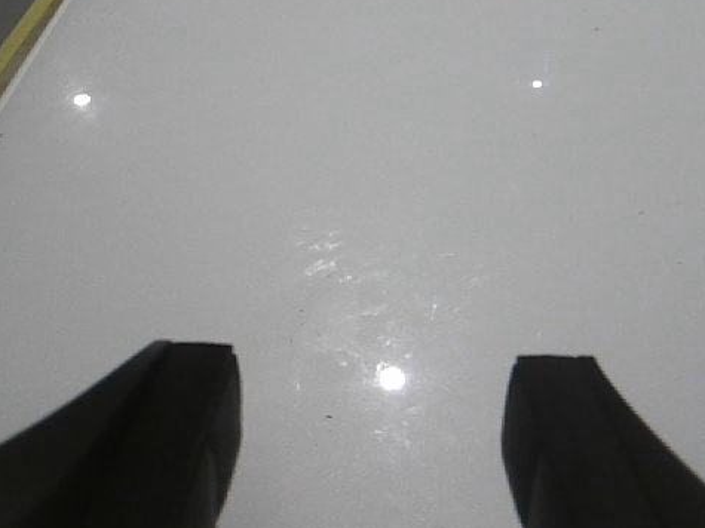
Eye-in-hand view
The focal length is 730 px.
Question: Distance, pixel (348, 451) to pixel (134, 298)?
(1) 53 centimeters (2) 16 centimeters (3) 36 centimeters (4) 24 centimeters
Answer: (2)

Question: Could you estimate how far pixel (134, 298) is from the camera?
(1) 87 centimeters (2) 44 centimeters
Answer: (2)

Question: Can you tell how much farther the camera is from pixel (270, 316) than from pixel (348, 451)?
(1) 2 centimeters (2) 3 centimeters (3) 1 centimeter (4) 6 centimeters
Answer: (4)

Question: How far off is pixel (135, 386) from whoever took this picture?
(1) 4 centimeters (2) 2 centimeters (3) 6 centimeters (4) 10 centimeters
Answer: (4)

Question: Pixel (359, 276) is how far from the camera?
(1) 73 centimeters (2) 121 centimeters (3) 201 centimeters (4) 44 centimeters
Answer: (4)

